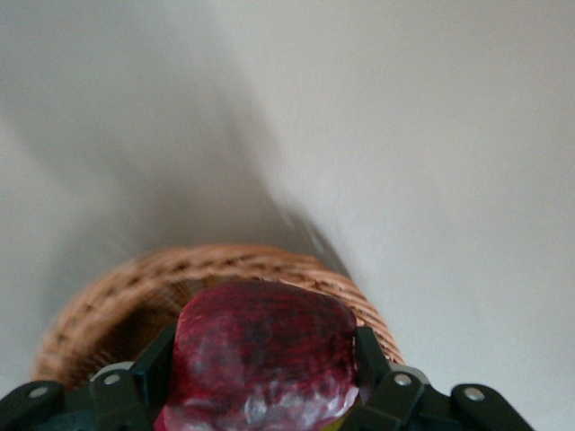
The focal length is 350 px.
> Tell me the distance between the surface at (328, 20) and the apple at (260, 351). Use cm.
20.0 cm
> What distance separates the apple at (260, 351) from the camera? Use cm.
13.2 cm
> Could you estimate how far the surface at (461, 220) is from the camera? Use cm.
28.1 cm
